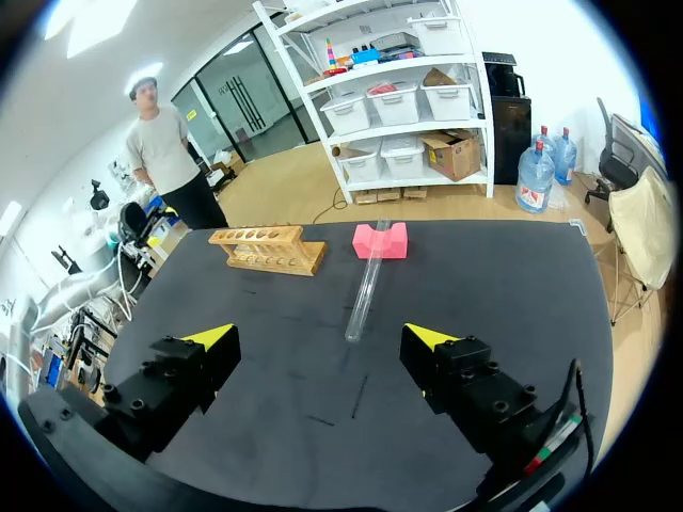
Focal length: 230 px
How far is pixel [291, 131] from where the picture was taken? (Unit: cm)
345.3 cm or so.

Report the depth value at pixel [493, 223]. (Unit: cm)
It's about 31.1 cm away.

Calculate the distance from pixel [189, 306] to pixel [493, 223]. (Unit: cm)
About 65.8 cm apart.

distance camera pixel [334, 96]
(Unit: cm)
I'd say 158.6 cm.

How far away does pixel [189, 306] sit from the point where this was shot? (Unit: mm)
Roughly 454 mm from the viewpoint.

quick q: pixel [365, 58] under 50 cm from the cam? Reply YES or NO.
NO

